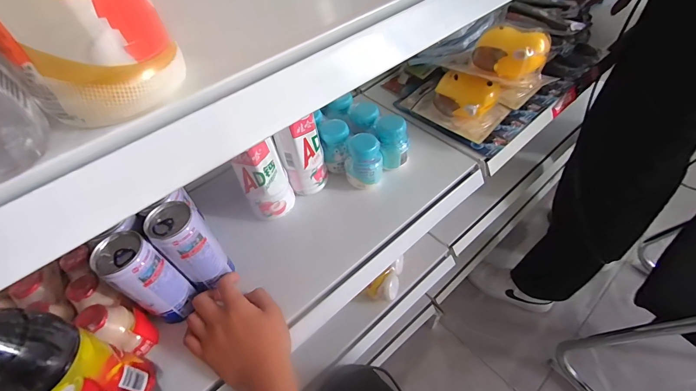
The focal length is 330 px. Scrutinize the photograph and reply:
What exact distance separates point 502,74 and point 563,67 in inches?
10.18

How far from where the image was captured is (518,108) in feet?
1.887

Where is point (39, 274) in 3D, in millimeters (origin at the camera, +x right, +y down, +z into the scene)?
(-337, 86, 357)

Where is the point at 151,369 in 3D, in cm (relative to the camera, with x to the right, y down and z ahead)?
(-20.1, 17.9, 33.5)

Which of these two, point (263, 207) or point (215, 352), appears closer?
point (215, 352)

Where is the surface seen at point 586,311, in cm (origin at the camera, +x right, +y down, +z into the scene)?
(85.0, 41.5, 116.6)

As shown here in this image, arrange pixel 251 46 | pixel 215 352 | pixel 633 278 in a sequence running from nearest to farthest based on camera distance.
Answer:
pixel 215 352 < pixel 251 46 < pixel 633 278

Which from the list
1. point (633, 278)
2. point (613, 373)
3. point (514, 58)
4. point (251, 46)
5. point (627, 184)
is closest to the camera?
point (514, 58)

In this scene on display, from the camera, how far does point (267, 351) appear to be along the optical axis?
35.0 cm

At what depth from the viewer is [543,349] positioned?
100.0cm

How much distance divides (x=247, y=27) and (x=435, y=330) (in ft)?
3.177

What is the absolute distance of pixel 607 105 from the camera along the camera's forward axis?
59.9cm

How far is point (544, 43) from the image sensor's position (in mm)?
451

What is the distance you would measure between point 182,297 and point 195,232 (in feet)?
0.316

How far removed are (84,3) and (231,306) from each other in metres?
0.314

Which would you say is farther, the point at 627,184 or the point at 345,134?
the point at 627,184

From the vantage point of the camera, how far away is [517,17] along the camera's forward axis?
633 millimetres

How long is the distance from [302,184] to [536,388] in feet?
3.175

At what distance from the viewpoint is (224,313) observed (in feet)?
1.181

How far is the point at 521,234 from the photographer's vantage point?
1262 millimetres

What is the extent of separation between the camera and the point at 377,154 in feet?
1.614

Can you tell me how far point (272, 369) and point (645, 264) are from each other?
131.6 centimetres
